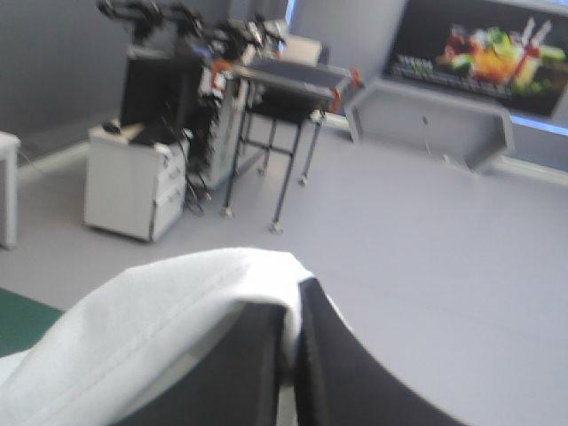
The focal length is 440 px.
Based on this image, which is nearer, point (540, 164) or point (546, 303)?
point (546, 303)

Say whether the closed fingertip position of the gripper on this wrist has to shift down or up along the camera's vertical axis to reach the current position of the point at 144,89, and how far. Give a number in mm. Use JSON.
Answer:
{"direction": "up", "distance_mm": 521}

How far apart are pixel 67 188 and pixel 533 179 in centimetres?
460.0

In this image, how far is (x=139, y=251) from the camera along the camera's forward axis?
2.389 m

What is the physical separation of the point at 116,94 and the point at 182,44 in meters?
1.399

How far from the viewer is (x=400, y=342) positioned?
2117 mm

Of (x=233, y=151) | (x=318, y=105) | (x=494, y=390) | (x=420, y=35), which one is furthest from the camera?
(x=420, y=35)

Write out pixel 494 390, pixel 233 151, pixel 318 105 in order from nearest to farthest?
pixel 494 390 → pixel 318 105 → pixel 233 151

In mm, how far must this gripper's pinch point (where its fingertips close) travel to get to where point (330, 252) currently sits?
2650

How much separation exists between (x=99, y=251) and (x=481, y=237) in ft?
8.734

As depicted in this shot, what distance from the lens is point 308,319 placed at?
0.307 ft

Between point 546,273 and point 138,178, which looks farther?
point 546,273

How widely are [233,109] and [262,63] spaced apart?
392 millimetres

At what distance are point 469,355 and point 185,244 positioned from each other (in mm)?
1594

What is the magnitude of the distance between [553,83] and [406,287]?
324.5cm

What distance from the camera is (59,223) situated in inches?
98.12

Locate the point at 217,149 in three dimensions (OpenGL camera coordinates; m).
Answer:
(-0.447, 0.294, -2.993)

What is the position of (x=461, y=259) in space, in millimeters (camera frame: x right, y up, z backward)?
(1205, -453, -2975)

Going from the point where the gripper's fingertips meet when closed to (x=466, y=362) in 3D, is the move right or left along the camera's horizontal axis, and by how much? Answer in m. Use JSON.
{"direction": "right", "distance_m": 0.864}

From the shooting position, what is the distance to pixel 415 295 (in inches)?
98.61

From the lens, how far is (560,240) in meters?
3.574

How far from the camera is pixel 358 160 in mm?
4381

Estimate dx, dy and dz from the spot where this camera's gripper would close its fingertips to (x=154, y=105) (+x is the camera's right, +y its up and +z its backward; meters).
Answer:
(-0.648, 0.472, -2.091)

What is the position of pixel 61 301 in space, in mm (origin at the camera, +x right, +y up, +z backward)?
(-970, -477, -1936)

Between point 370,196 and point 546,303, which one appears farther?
point 370,196

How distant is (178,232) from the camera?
263.5cm

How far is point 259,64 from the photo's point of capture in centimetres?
264.0
